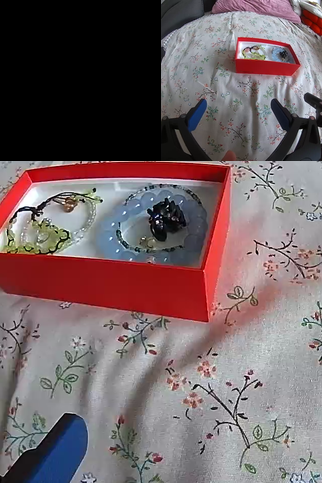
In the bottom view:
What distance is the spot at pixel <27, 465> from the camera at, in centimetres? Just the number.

7.8

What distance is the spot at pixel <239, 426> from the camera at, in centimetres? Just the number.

16.5

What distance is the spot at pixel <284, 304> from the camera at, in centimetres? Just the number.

18.6

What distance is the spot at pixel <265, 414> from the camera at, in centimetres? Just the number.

16.6

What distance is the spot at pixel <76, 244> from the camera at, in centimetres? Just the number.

20.8

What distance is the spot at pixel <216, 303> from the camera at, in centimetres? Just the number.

20.6

